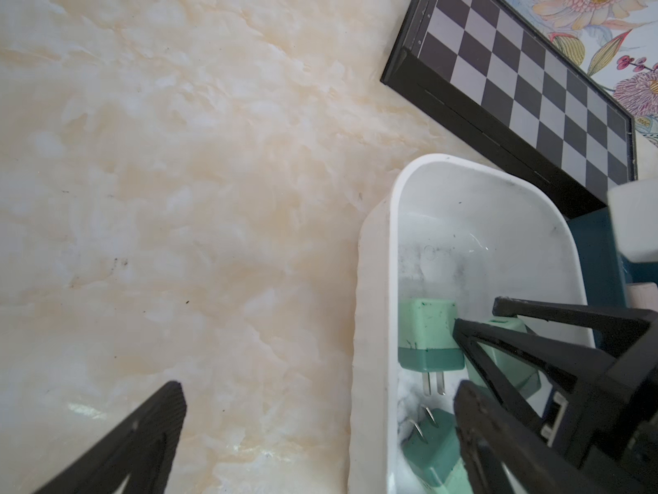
**Question:** What's the depth of the bare table @ [143, 213] in this frame? (in m)
**Answer:** About 0.167 m

**Question:** Point [186, 194] to the bare table @ [143, 213], how far? (in m)
**Answer:** About 0.028 m

**Question:** Tell me how far into the scene point [498, 26] sits, measured from the camera. (in m)
**Answer:** About 0.290 m

**Question:** Is point [191, 143] at less than 0.1 m from the camera?
**Answer:** Nope

